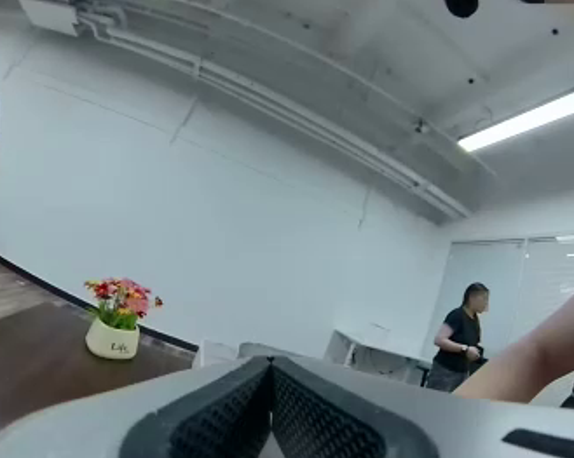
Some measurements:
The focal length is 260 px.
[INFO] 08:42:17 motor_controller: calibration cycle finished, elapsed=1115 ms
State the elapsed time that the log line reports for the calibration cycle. The calibration cycle took 1115 ms.
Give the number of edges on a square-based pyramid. Eight edges
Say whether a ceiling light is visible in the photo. Yes, it is.
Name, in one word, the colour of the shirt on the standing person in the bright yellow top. Black
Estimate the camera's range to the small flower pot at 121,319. 0.5m
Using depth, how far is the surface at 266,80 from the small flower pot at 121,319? 3.1m
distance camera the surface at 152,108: 2.6m
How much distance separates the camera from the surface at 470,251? 3.0m
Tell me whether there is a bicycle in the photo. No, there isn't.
